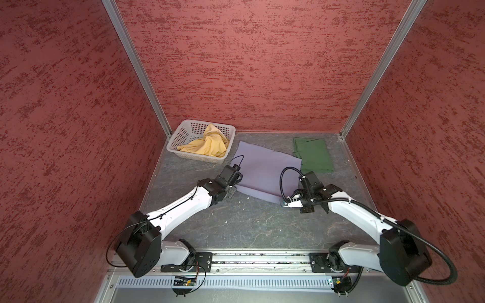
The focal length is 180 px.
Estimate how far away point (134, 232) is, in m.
0.462
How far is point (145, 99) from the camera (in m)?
1.026
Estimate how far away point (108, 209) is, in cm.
73.5
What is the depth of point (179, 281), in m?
0.737
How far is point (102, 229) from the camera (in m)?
0.700
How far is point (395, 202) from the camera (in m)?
0.842
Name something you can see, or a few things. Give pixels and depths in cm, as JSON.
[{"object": "yellow skirt", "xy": [214, 143], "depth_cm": 98.9}, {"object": "white plastic laundry basket", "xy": [210, 142], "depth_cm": 98.6}]
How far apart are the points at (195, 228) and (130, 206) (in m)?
0.342
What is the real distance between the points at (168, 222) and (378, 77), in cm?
116.0
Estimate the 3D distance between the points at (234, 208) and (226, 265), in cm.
24.3
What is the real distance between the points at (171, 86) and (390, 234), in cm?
111.4
